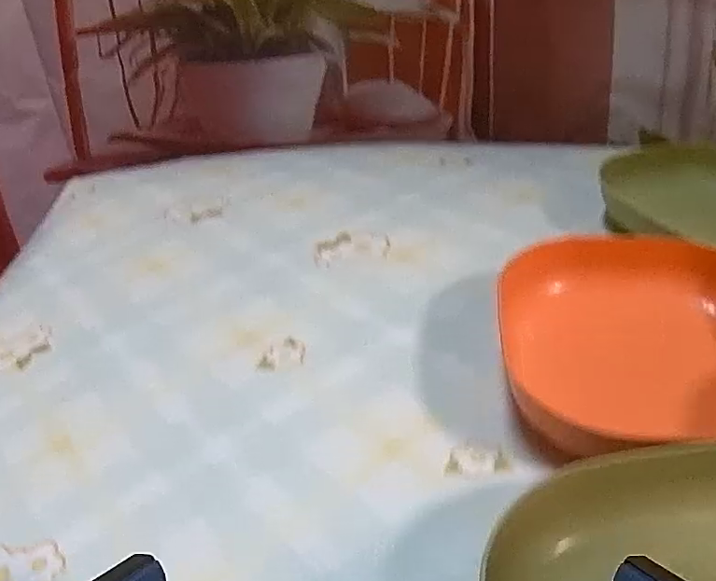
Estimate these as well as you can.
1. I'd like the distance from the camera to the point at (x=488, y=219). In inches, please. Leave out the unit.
18
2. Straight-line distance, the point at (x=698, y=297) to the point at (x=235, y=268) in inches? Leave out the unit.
10
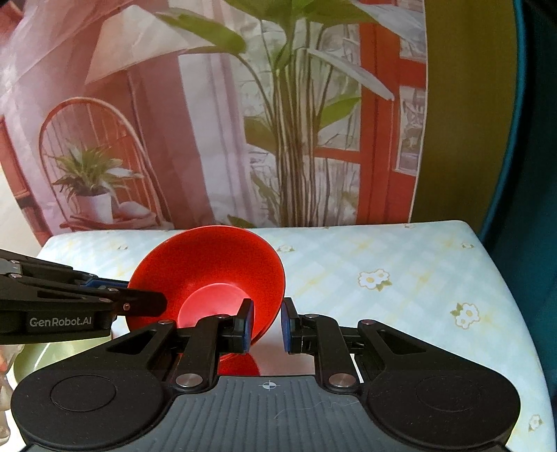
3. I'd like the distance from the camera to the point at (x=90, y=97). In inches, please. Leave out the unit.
15
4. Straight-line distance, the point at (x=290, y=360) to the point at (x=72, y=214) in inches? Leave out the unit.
29
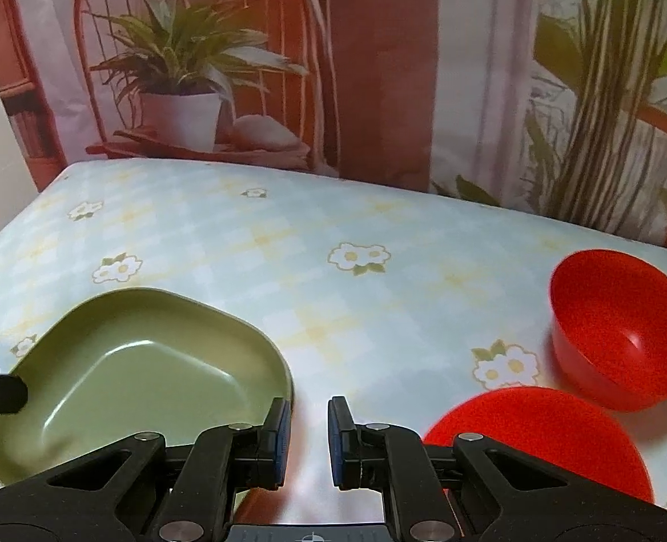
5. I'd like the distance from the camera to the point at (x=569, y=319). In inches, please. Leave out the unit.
10
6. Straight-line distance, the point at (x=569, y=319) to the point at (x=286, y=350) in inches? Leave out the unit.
7
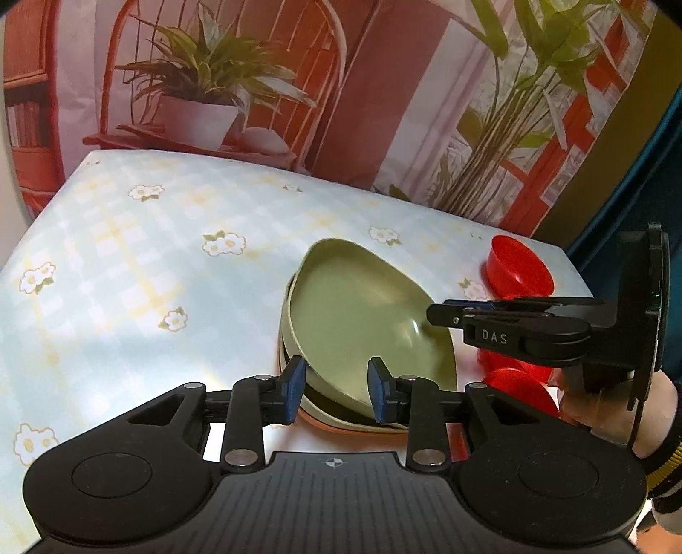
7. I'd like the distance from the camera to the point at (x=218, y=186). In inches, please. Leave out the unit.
15
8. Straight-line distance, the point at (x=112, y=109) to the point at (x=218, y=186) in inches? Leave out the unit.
12
